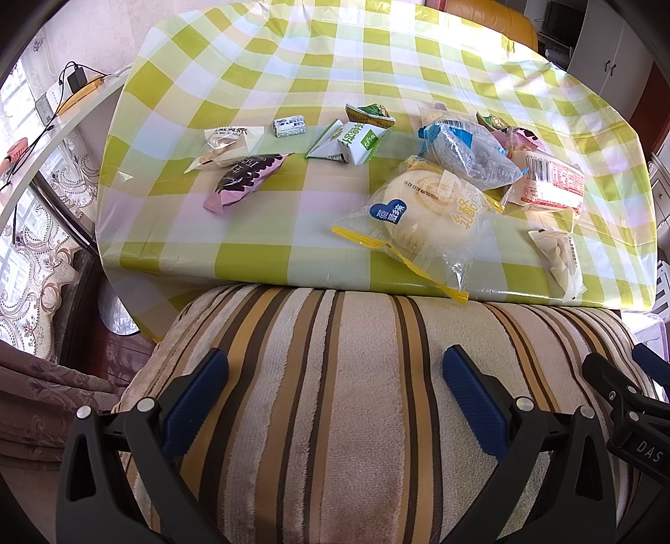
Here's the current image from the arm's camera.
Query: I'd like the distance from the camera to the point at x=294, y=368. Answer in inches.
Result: Roughly 4.4 inches.
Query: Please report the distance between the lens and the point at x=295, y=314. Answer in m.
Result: About 0.144 meters.
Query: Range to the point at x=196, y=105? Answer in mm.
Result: The point at x=196, y=105 sits about 248 millimeters away.
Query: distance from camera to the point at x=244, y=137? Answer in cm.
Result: Around 20.9 centimeters.
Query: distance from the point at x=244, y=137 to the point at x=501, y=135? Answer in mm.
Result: They're about 277 millimeters apart.
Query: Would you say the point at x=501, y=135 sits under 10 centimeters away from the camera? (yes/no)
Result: no
